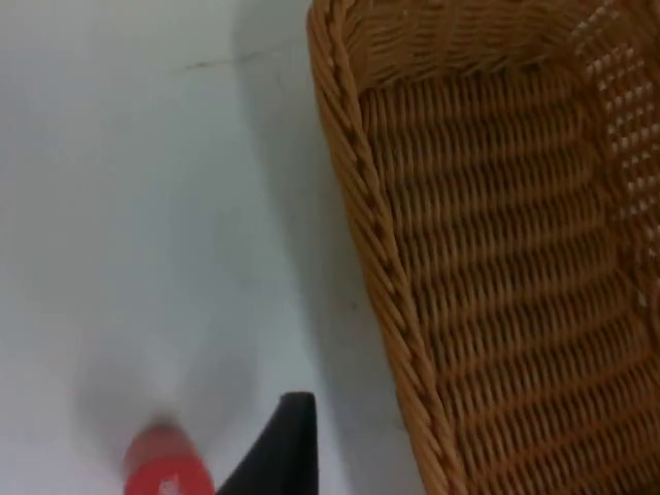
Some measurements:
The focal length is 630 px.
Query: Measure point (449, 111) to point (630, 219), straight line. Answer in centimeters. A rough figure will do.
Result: 11 cm
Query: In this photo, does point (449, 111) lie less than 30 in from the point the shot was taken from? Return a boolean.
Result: true
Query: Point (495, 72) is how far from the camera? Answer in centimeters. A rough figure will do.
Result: 33 cm
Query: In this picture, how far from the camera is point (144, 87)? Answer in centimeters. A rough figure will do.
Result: 28 cm
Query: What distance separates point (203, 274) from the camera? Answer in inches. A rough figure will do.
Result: 11 in
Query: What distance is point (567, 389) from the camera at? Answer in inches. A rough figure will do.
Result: 12 in
